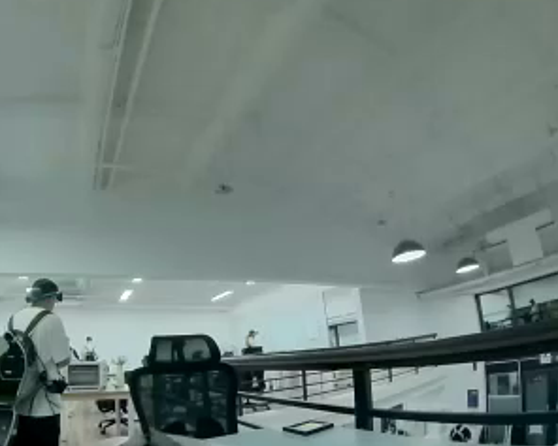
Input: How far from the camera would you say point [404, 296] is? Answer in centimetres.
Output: 591.5 centimetres
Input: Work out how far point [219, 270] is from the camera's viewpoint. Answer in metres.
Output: 3.781 metres
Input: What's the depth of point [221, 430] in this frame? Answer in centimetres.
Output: 100.8 centimetres
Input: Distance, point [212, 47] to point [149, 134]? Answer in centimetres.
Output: 115.5 centimetres
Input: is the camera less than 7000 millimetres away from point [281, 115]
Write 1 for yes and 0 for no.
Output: 1
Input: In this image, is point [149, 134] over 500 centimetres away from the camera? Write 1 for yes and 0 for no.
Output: 0
